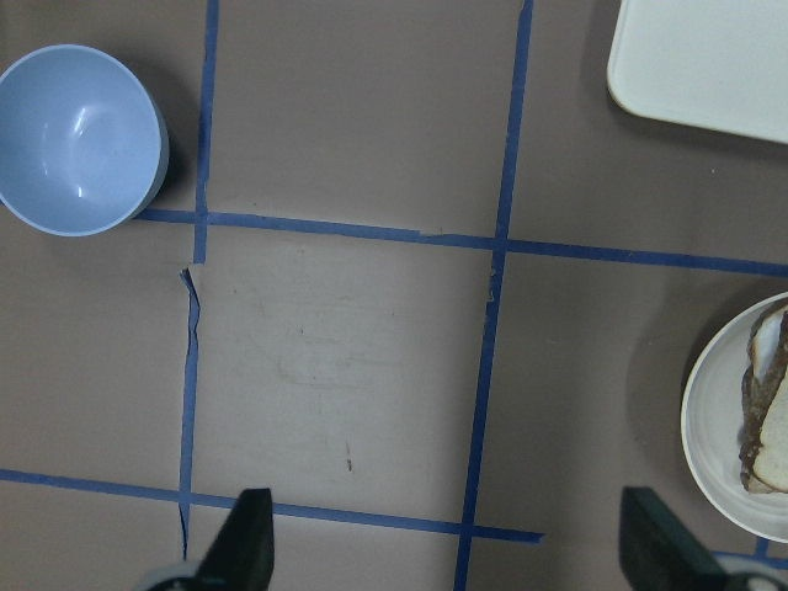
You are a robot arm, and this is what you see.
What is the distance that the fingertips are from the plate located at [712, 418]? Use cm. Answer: 38 centimeters
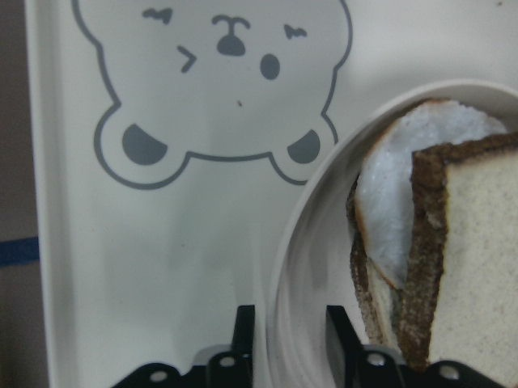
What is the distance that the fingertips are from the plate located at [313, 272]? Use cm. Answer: 3 centimeters
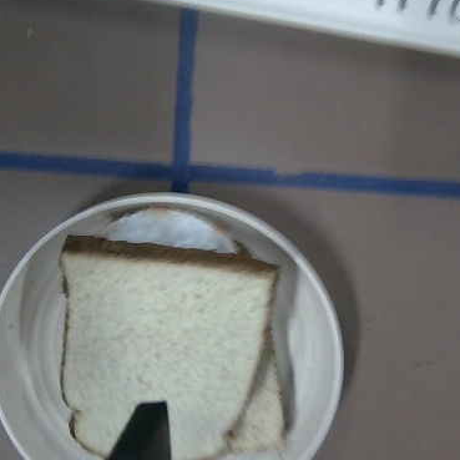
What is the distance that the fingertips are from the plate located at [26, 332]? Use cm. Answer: 25 centimeters
